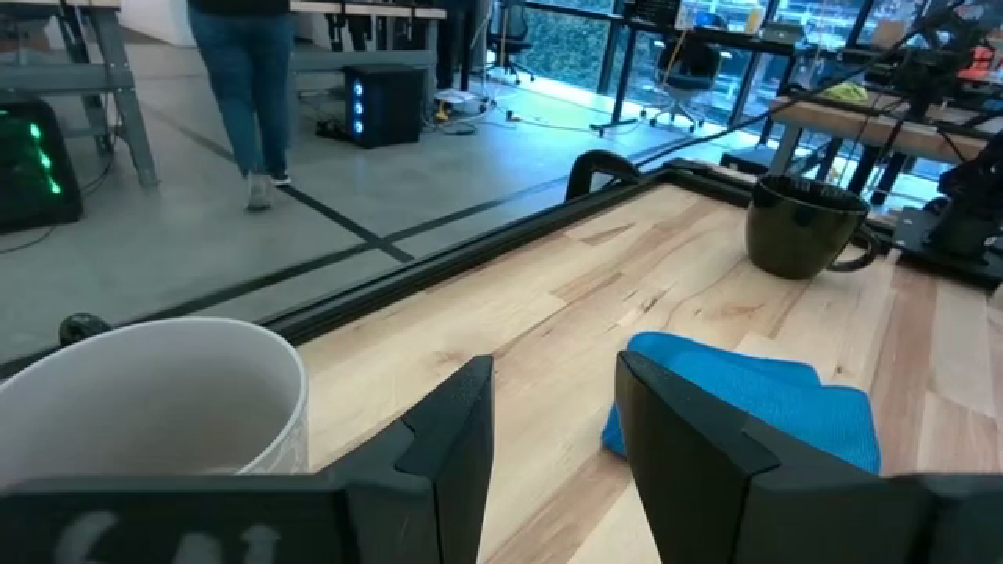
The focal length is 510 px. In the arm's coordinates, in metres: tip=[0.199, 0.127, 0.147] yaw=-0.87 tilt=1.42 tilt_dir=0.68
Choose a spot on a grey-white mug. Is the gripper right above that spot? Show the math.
Grey-white mug: pixel (149, 390)
Spot straight below the gripper: below the image
Offset right in the image ≈ -0.153 m
Offset up in the image ≈ 0.083 m
Image right, in the arm's axes = (cos(yaw), sin(yaw)) = (cos(-0.87), sin(-0.87)) = (0.645, -0.764)
Image up, in the arm's axes = (-sin(yaw), cos(yaw)) = (0.764, 0.645)
Move = offset right × image right + offset up × image up = -0.153 × (0.645, -0.764) + 0.083 × (0.764, 0.645) = (-0.035, 0.170) m
Goal = tip + move = (0.199, 0.127) + (-0.035, 0.170) = (0.164, 0.297) m
Length of the move = √((-0.035)² + 0.170²) = 0.174 m
Lined up (within 0.02 m)? 0.174 ≥ 0.02, so no
